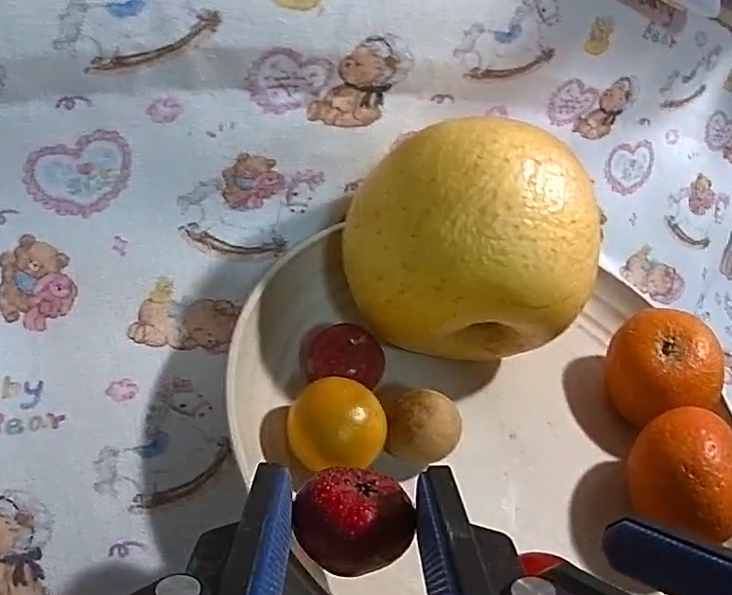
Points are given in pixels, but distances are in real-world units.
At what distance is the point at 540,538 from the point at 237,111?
0.560 feet

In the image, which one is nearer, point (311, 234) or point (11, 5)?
point (11, 5)

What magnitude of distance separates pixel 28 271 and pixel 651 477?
0.221 metres

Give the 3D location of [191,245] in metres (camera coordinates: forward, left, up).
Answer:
(0.209, 0.065, 0.020)

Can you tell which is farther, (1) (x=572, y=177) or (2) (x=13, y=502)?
(1) (x=572, y=177)

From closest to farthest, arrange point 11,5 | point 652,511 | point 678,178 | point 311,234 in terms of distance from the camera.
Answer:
point 11,5 → point 652,511 → point 311,234 → point 678,178

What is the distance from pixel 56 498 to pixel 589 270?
0.180m

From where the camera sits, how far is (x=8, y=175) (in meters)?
0.158

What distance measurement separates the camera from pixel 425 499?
0.110m

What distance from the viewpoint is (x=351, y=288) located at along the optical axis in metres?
0.197

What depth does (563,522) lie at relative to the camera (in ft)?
0.579

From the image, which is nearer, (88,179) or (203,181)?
(88,179)

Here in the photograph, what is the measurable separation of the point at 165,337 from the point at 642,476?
171 millimetres

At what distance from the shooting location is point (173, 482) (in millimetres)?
161

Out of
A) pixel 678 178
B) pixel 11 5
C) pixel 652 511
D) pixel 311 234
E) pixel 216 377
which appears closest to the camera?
pixel 11 5

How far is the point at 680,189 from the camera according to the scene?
11.88 inches

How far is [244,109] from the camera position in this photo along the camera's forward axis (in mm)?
182

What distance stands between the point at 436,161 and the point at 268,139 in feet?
0.202

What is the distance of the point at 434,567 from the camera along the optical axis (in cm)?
9.4

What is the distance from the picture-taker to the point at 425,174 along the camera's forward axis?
0.169m

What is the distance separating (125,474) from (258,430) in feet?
0.145

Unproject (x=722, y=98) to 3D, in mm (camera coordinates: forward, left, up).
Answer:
(282, -210, 120)

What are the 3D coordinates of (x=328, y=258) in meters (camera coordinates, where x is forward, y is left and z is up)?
(0.216, 0.014, 0.015)
